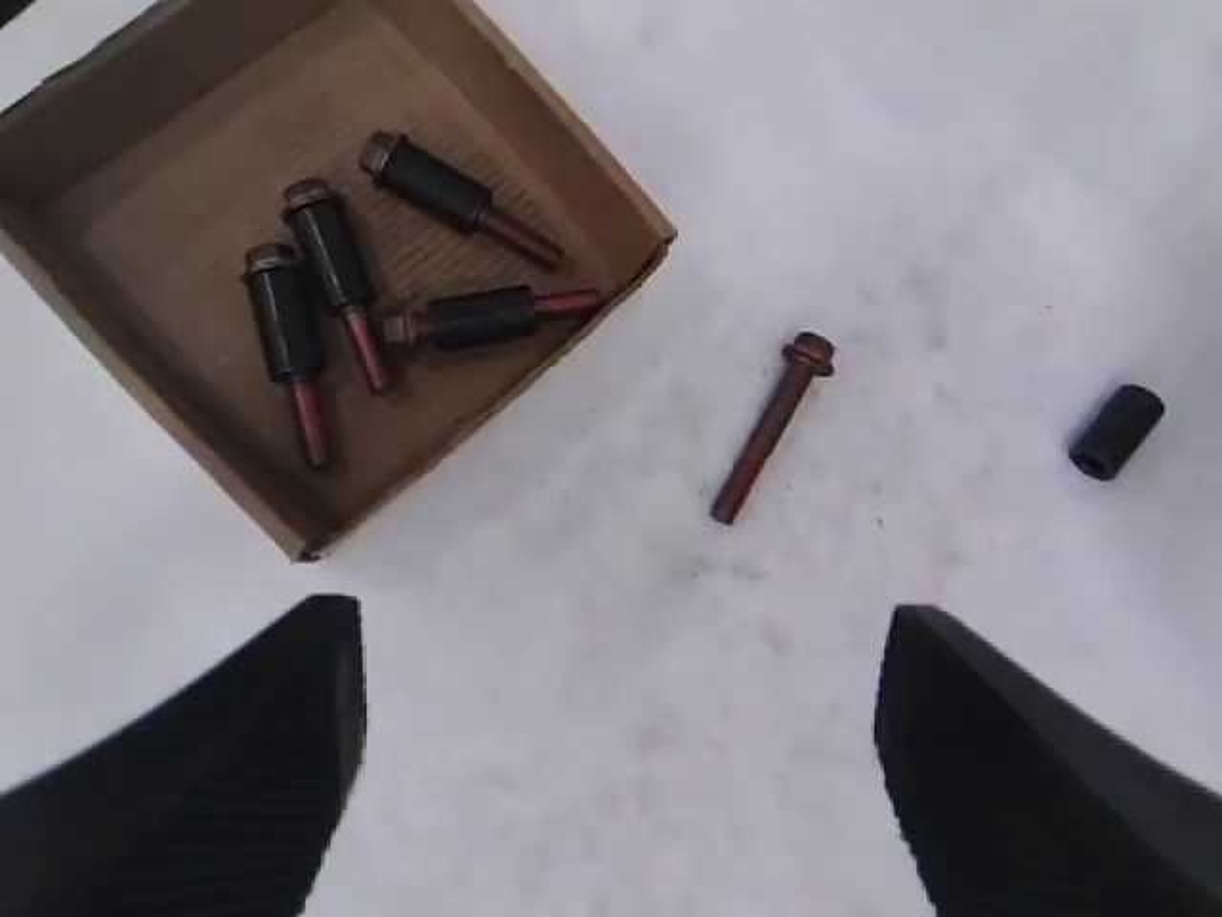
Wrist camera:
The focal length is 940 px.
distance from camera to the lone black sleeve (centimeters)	34
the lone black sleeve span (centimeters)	4
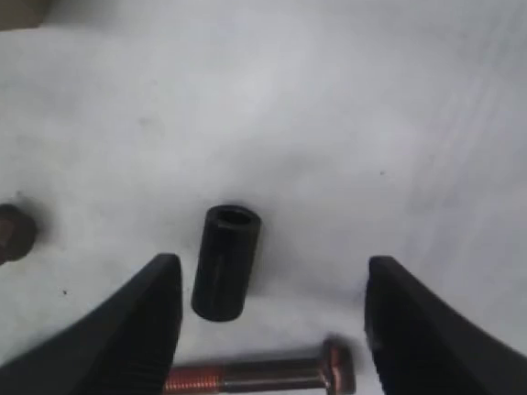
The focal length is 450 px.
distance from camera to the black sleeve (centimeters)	14
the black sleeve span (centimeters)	4
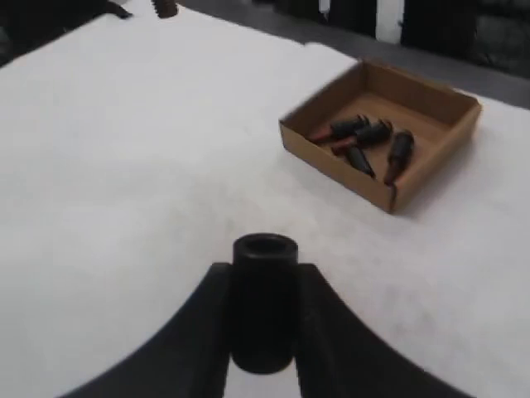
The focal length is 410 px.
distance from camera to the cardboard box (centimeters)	42
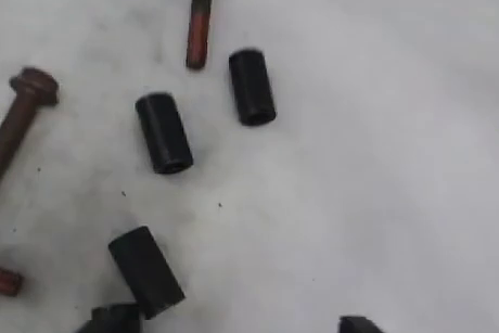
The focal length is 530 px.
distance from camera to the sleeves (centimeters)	23
